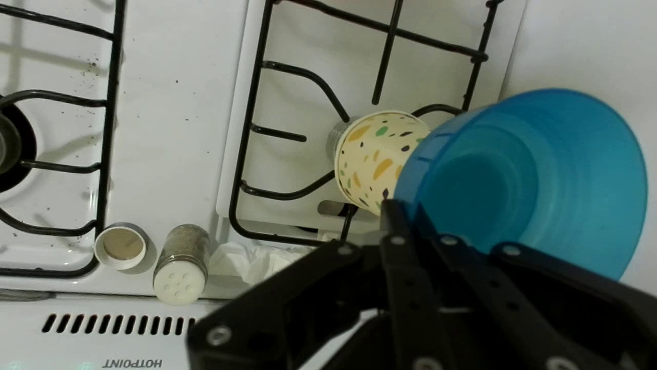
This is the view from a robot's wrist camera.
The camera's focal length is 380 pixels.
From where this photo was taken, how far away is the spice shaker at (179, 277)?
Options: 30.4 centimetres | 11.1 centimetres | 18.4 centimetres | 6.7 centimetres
30.4 centimetres

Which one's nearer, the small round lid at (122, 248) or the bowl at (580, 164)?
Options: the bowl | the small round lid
the bowl

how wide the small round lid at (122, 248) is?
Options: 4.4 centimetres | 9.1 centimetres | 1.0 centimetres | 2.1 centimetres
4.4 centimetres

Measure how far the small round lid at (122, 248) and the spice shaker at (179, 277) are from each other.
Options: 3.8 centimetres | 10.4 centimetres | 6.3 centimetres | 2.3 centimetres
10.4 centimetres

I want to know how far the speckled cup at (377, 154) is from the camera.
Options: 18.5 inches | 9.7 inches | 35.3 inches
9.7 inches

